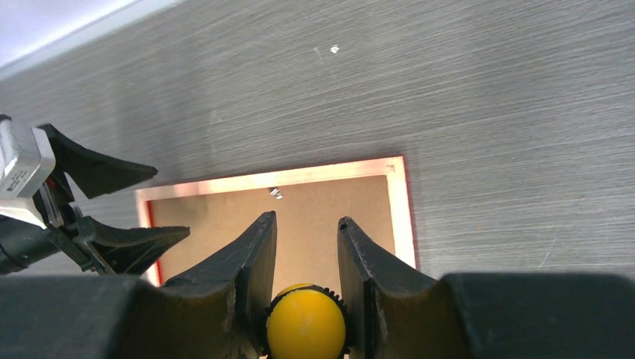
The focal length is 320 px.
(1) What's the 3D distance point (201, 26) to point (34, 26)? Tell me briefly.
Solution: Best guess: 27.2 centimetres.
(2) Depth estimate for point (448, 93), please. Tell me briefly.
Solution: About 28.0 centimetres.
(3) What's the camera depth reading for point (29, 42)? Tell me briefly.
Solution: Roughly 47.8 centimetres.
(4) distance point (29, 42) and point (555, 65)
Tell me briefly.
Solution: 66.4 centimetres
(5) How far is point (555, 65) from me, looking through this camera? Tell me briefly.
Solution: Depth: 24.9 centimetres.
